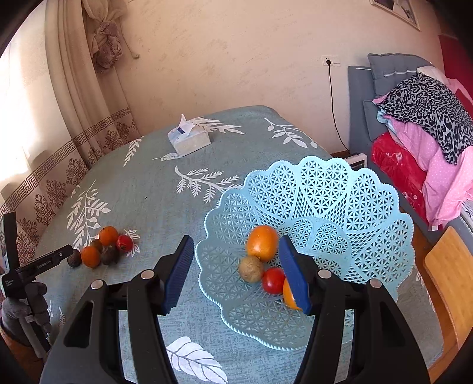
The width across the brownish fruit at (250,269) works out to 2.6 cm.
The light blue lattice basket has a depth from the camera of 20.1 cm.
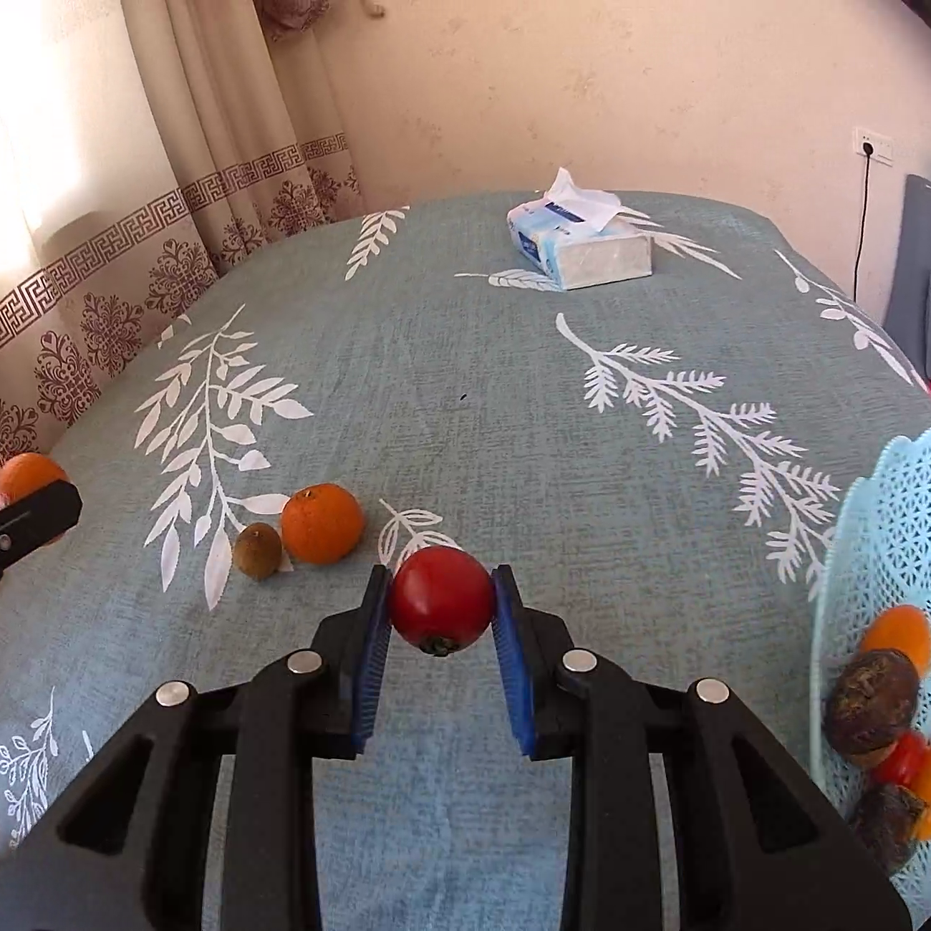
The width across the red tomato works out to 2.9 cm.
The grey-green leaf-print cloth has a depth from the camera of 26.5 cm.
